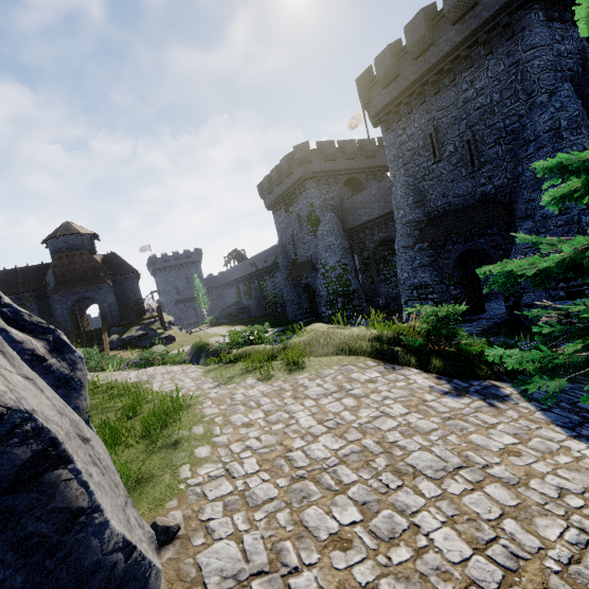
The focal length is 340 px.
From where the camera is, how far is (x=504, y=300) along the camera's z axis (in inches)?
739

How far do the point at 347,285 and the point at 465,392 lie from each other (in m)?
26.0

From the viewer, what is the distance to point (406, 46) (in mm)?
20515

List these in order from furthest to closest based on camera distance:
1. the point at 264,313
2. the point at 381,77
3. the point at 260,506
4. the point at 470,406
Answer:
the point at 264,313, the point at 381,77, the point at 470,406, the point at 260,506

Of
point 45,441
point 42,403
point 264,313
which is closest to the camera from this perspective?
point 45,441

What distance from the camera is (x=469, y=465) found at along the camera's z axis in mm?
4390

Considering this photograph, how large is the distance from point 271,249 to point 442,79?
3358 cm

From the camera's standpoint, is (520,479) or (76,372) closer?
(520,479)

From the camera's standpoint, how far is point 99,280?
124ft

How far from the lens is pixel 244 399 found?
7054mm

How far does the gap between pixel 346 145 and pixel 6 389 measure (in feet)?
119

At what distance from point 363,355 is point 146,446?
5.38m

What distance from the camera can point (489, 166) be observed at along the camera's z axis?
1824 cm

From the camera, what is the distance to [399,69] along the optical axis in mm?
21164

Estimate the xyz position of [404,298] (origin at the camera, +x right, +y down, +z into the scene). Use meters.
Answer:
(7.62, 0.30, 24.09)

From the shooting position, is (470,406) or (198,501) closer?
(198,501)

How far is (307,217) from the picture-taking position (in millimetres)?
34832

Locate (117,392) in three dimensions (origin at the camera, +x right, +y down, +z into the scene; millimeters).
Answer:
(-5470, 3025, 10089)

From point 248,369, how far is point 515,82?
17948 millimetres

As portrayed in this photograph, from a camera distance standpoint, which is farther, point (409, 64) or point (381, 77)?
point (381, 77)

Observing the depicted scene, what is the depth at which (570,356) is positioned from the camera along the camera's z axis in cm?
356

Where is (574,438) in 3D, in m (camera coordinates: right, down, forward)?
(4.07, 2.10, 5.06)

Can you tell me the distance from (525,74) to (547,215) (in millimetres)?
6440
